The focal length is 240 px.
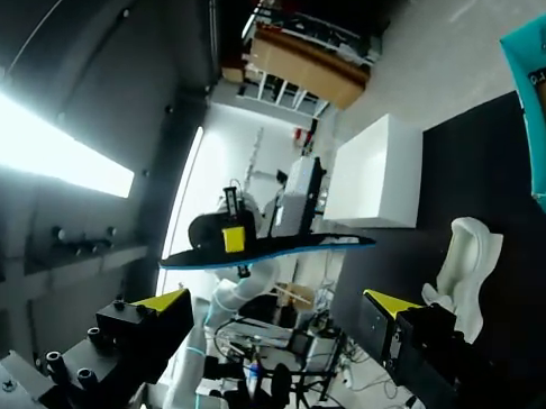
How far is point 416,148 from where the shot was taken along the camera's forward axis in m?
0.595

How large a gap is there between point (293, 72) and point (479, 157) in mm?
3449

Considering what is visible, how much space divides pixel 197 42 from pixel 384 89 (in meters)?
3.290

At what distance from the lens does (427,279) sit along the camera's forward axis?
1.548 feet

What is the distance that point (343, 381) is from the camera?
1.645 meters

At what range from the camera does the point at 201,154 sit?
4.916 meters

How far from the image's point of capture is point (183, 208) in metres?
4.827

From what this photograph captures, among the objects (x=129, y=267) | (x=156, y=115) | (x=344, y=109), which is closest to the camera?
(x=344, y=109)

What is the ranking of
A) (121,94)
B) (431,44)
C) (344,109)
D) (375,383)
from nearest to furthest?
(375,383) < (431,44) < (121,94) < (344,109)

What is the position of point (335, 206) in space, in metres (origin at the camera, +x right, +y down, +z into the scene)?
(0.223, 0.005, 0.834)

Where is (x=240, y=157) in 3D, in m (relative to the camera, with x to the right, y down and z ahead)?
(-0.684, -0.995, 4.980)

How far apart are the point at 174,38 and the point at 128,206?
324.0cm

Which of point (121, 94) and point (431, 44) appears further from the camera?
point (121, 94)

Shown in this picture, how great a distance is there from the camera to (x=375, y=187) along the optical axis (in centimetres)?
58.9

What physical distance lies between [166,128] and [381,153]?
17.144ft

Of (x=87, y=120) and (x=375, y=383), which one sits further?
(x=87, y=120)

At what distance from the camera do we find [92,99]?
2119mm

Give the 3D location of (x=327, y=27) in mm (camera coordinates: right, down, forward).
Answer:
(774, -2591, 2704)

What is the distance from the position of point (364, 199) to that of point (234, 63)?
476.4 cm

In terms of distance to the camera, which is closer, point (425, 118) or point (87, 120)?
point (425, 118)

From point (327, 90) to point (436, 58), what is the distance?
6.659 ft

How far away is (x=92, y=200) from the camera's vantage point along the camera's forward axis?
2.765 meters

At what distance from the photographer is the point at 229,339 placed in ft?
6.719
